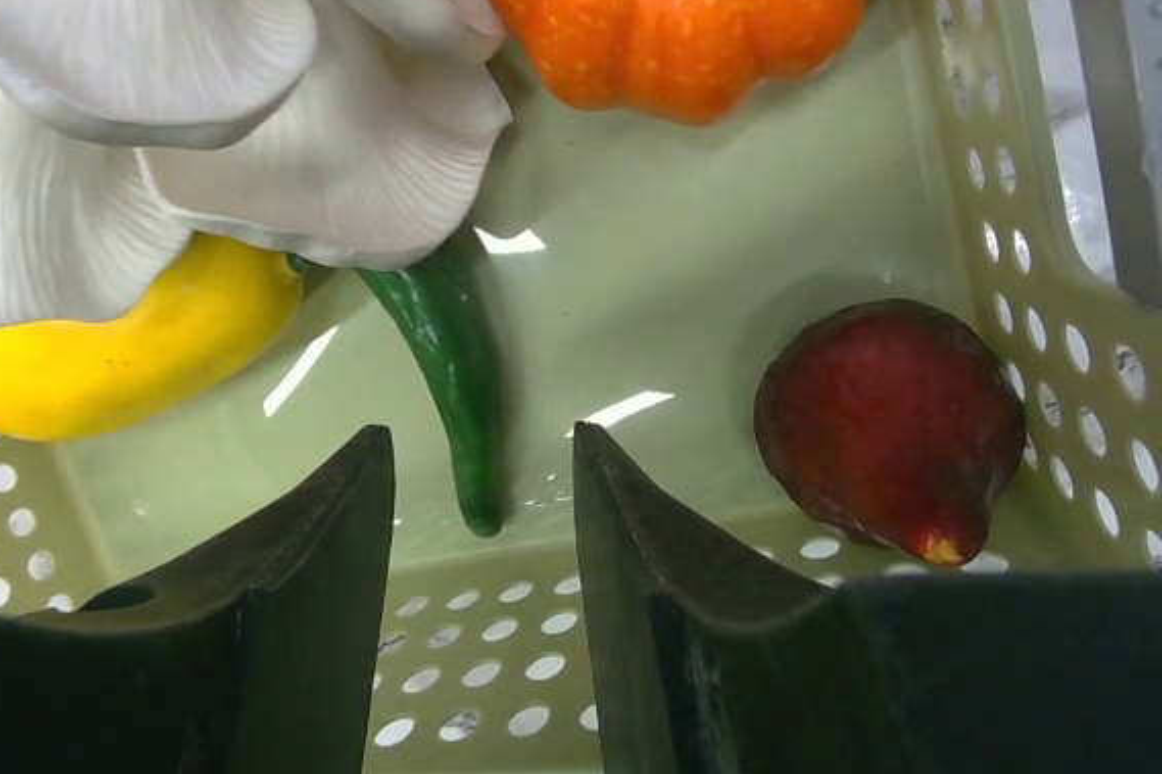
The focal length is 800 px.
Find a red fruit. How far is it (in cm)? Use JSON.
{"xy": [887, 427], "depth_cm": 14.5}
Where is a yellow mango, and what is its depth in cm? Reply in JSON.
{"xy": [80, 356], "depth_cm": 18.0}
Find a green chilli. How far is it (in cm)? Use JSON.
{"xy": [448, 356], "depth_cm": 19.2}
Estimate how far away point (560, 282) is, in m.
0.200
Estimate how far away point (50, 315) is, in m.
0.143
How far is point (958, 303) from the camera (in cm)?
17.5
